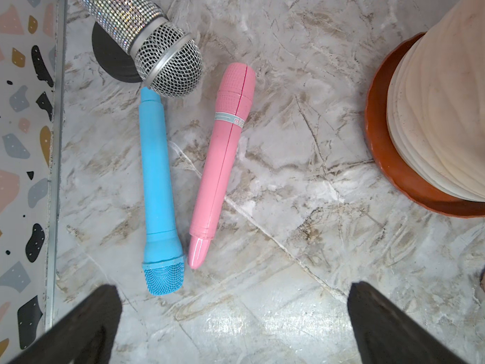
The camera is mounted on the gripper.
Which way is the cream ribbed ceramic pot near (467, 88) from the fingertips, left or right, and how far? -> 17.3 centimetres to the right
The terracotta saucer near (387, 161), left of the hand or right of it? -> right
Estimate depth: the terracotta saucer near (387, 161). -> about 29.6 centimetres
What forward distance along the tool axis separates the fingertips from the cream ribbed ceramic pot near (467, 88)? -> about 11.7 centimetres
